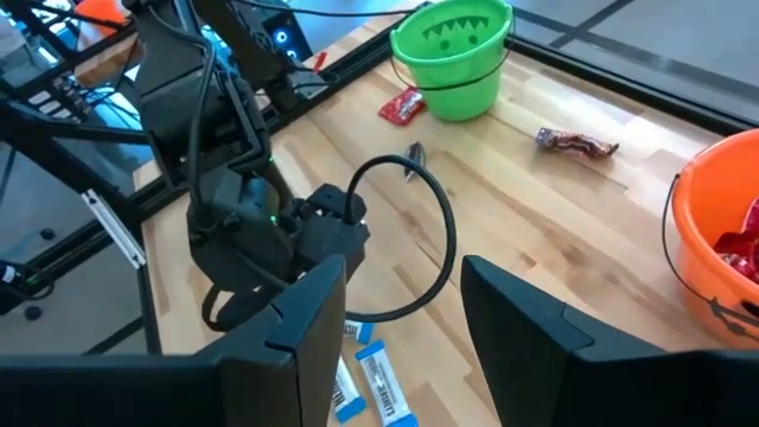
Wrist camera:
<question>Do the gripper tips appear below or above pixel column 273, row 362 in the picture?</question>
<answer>Above.</answer>
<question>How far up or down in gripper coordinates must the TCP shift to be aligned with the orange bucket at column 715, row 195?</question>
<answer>Down 4.6 centimeters.</answer>
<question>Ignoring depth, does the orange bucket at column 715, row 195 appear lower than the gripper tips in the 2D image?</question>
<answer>No.</answer>
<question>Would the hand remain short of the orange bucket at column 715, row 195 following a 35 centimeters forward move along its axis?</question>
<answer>No.</answer>
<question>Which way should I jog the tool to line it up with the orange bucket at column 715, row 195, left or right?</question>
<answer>right</answer>
